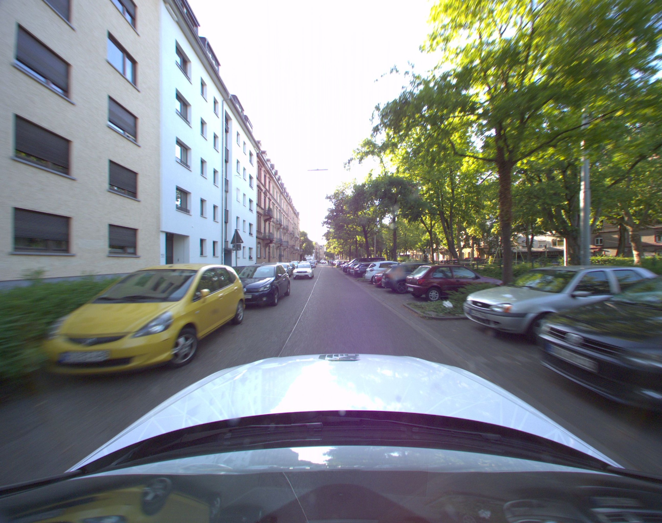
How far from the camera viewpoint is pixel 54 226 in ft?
27.7

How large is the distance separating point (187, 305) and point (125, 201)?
11.0 meters

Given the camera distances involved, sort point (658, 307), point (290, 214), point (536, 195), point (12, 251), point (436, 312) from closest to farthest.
1. point (658, 307)
2. point (436, 312)
3. point (12, 251)
4. point (536, 195)
5. point (290, 214)

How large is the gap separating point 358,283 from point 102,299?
15455 mm

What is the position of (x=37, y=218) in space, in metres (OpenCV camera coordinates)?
(-9.51, -1.31, 7.90)

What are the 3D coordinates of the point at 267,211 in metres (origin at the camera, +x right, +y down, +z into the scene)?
(-10.43, -7.36, 37.84)

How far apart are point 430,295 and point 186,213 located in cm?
1612

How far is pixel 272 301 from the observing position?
8.36 meters

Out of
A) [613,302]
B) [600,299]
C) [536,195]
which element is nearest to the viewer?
[613,302]

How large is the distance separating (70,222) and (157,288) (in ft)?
23.4

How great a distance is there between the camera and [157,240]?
13.7 m

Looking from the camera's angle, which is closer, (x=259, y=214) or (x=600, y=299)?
(x=600, y=299)

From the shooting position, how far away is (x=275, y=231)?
46828 mm

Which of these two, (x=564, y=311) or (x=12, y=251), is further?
(x=12, y=251)

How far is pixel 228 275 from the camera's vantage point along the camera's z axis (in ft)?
19.5

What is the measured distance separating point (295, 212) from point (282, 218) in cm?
1913

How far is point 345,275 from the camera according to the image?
1099 inches

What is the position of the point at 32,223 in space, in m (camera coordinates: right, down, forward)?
(-9.53, -1.15, 7.80)

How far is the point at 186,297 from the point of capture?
13.2 feet

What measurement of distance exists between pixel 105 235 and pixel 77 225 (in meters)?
1.26

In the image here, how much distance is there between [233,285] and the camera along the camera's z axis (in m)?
5.96

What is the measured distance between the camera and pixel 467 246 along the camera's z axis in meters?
66.1
